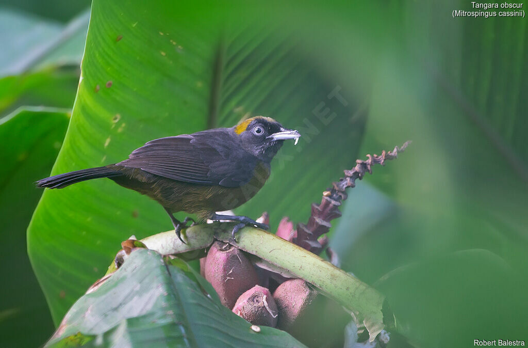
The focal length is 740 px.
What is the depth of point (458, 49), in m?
0.518
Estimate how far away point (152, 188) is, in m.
0.513
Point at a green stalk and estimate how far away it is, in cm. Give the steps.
Pixel: (285, 261)
Opposite edges: (150, 236), (382, 301)
Size in pixels = sqrt((382 - 150)^2 + (301 - 236)^2) = 241 px
Physical size: about 14.0 cm
Depth = focal length * physical size / size in pixels = 740 * 14.0 / 241 = 43.0 cm
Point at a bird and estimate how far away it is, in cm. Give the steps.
Pixel: (196, 171)
Opposite edges: (37, 186), (295, 143)
Size in pixels = sqrt((295 - 37)^2 + (186 - 143)^2) = 262 px
Physical size: about 18.2 cm
Depth = focal length * physical size / size in pixels = 740 * 18.2 / 262 = 51.4 cm
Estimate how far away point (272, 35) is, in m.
0.556
